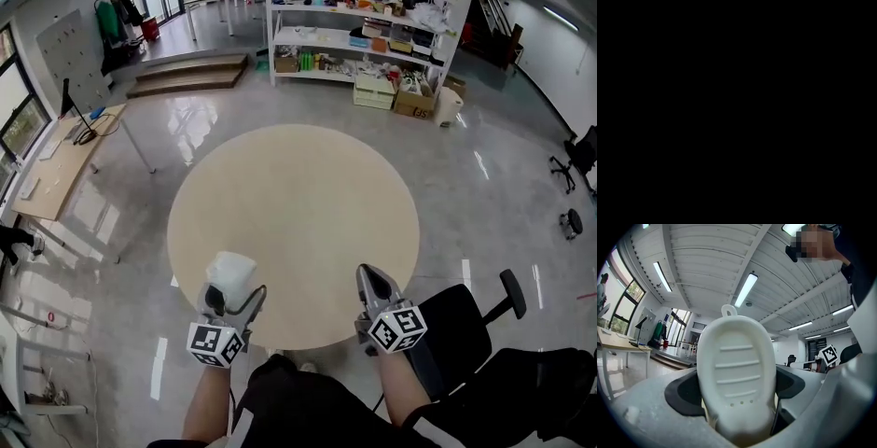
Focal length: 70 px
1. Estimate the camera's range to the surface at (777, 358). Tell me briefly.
Looks like 4.74 m.
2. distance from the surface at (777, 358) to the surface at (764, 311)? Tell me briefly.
The distance is about 4.23 m.
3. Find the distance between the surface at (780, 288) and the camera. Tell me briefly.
About 1.41 m.
